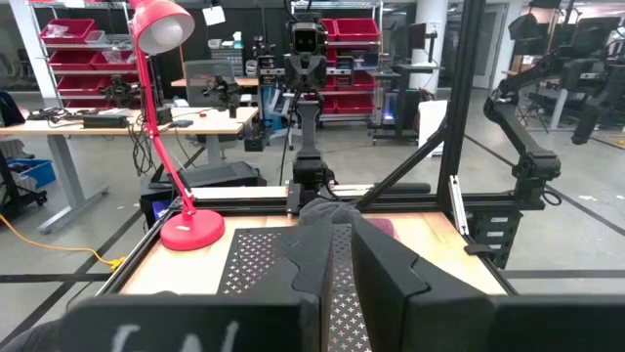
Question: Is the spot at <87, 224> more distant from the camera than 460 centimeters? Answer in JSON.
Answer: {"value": false}

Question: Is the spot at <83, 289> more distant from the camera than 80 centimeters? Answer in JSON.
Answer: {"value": true}

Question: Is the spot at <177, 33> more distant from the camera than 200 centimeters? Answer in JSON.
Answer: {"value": false}

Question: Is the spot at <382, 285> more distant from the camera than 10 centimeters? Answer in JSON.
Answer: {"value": false}

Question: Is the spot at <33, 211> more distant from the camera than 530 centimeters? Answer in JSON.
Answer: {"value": false}

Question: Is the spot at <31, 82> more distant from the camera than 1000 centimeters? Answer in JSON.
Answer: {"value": false}

